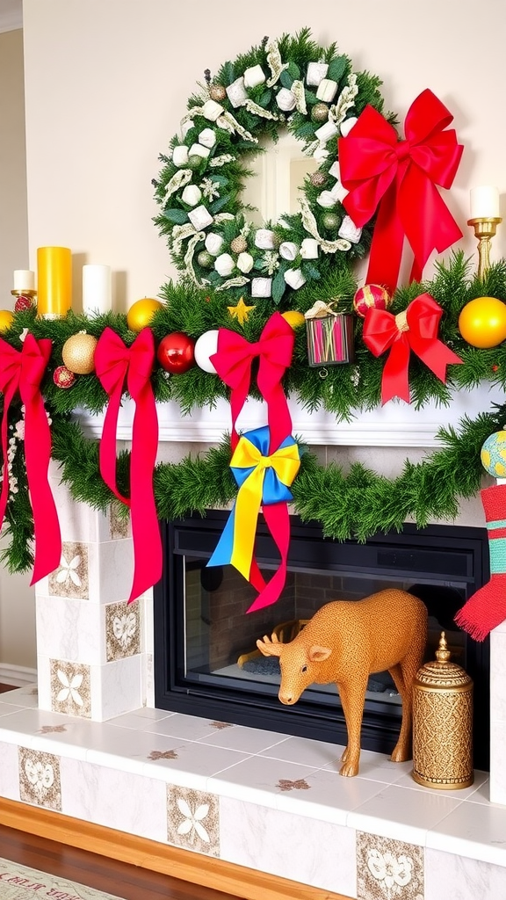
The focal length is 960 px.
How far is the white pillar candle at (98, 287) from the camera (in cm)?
247.5
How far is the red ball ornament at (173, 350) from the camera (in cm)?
218.9
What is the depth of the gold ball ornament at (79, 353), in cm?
232.6
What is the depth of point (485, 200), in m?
1.87
